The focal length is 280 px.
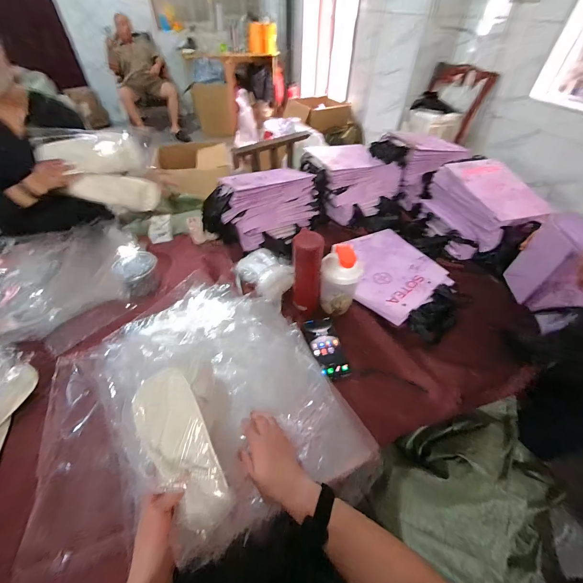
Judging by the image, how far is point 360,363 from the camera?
65.8 centimetres

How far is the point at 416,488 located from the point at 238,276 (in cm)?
94.0

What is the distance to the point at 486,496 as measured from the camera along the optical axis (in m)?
0.914

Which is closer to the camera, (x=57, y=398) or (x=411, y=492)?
(x=57, y=398)

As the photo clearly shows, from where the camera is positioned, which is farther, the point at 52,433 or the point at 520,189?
the point at 520,189

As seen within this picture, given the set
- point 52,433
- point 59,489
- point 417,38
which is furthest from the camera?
point 417,38

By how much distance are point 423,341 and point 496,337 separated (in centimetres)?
40.1

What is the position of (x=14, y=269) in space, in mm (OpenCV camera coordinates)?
(-854, -67, 858)

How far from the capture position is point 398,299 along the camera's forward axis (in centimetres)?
70.5

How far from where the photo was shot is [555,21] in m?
1.521

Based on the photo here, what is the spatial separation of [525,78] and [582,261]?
6.270ft

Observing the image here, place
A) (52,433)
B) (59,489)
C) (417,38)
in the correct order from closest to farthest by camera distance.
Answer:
1. (59,489)
2. (52,433)
3. (417,38)

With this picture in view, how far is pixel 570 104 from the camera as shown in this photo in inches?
66.70

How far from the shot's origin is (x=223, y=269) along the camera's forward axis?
0.834 m

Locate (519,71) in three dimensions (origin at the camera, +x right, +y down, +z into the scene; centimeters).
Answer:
(144.2, -139.3, 175.7)

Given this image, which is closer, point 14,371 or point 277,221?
point 14,371

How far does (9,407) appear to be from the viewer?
544 mm

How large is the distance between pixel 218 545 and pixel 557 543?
4.601ft

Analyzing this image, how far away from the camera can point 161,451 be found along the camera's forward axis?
1.432 ft

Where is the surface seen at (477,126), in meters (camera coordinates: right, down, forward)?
(1.399, -1.240, 2.091)

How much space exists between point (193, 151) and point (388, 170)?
167.7 cm

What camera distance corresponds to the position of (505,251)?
85.8 centimetres

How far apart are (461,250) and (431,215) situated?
160 mm
